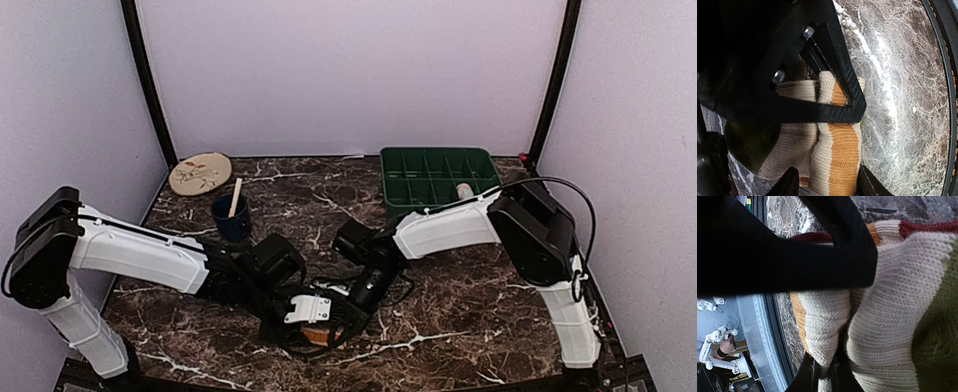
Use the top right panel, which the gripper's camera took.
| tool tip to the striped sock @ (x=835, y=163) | 2.1 cm |
